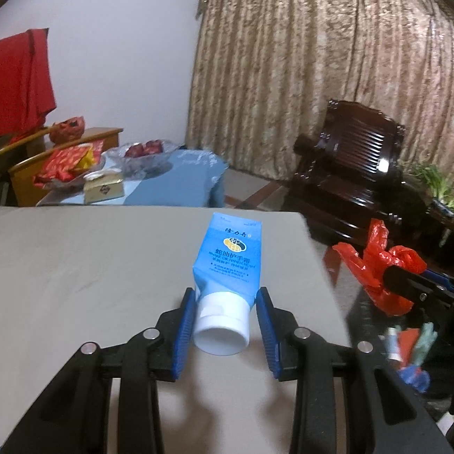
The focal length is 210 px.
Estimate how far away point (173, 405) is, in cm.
18.6
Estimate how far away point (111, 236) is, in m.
0.413
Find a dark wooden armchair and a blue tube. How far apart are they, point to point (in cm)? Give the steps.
Dark wooden armchair: pixel (347, 178), depth ≈ 148.9 cm
Blue tube: pixel (226, 268), depth ≈ 14.0 cm
Difference in the image plane ≈ 109.3 cm
Depth difference = 148.9 − 14.0 = 134.9 cm
Total distance = √(difference in the image plane² + depth difference²) = √(109.3² + 134.9²) = 173.6 cm
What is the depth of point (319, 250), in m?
1.258
